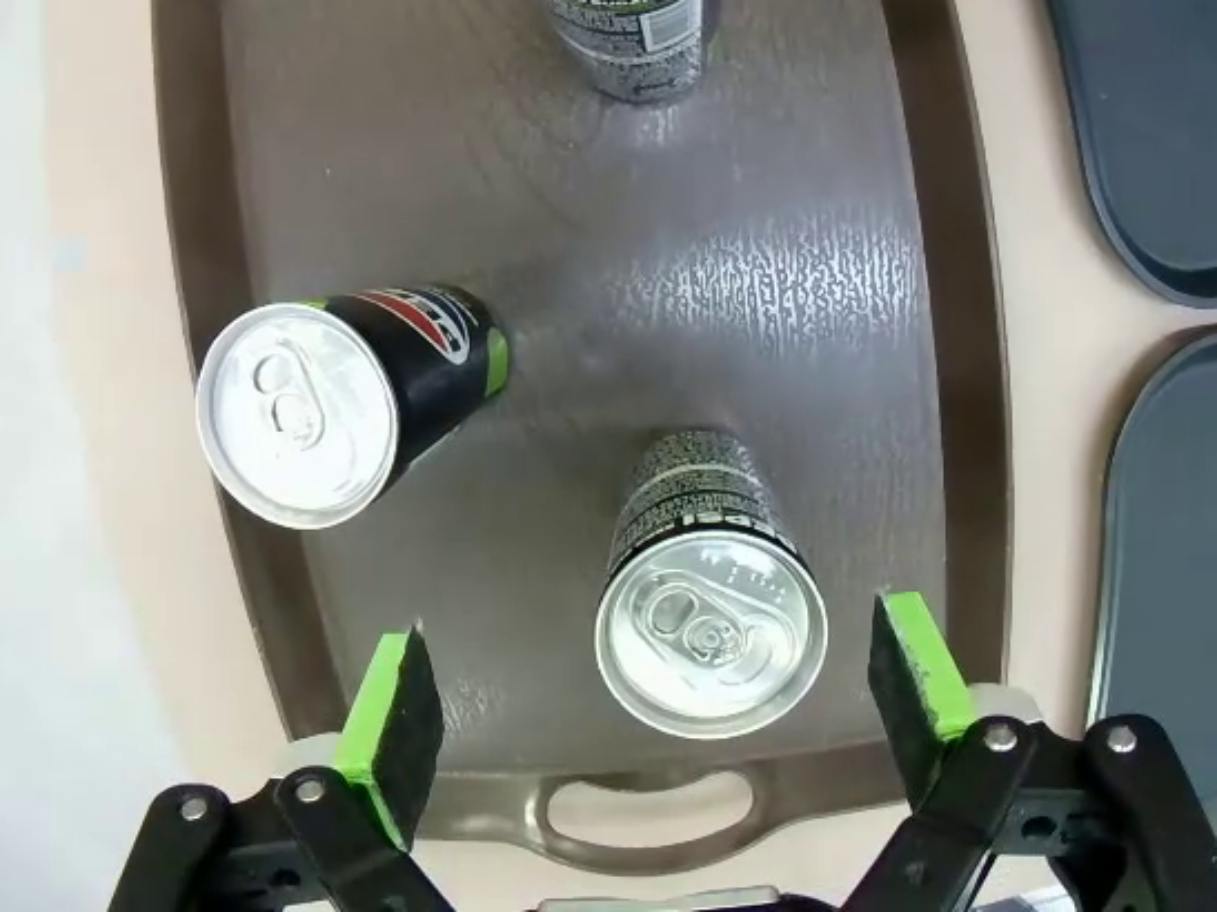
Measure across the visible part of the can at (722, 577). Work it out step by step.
Real size ≈ 4.9 cm
Endpoints: (594, 640), (792, 543)
Size in pixels = √((792 − 594)² + (640 − 543)²) = 220 px
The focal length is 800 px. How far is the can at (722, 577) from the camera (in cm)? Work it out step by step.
Depth = focal length × real size ÷ size in pixels = 800 × 4.9 ÷ 220 = 17.8 cm
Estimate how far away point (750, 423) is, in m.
0.283
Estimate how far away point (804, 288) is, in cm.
27.2
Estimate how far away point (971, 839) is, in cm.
7.3
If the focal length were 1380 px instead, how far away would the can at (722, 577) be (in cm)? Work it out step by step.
Depth = focal length × real size ÷ size in pixels = 1380 × 4.9 ÷ 220 = 30.7 cm
